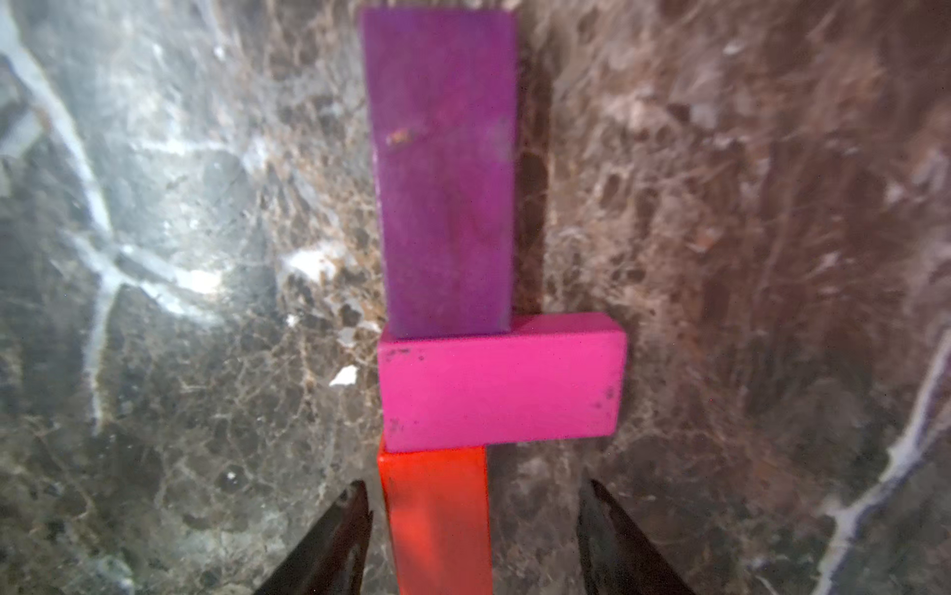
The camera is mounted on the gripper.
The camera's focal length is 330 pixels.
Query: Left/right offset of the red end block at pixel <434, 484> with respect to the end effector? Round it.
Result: left 1 centimetre
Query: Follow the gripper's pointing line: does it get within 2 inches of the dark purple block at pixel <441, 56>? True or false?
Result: false
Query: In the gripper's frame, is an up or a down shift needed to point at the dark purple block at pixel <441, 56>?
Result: up
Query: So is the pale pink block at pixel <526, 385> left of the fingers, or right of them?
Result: right
